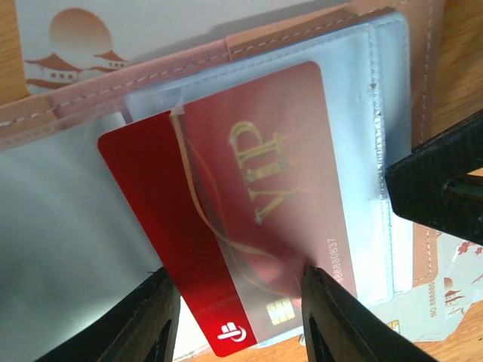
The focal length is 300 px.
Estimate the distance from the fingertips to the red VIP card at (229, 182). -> 3.7 centimetres
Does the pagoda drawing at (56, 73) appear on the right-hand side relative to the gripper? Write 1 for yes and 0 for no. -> 0
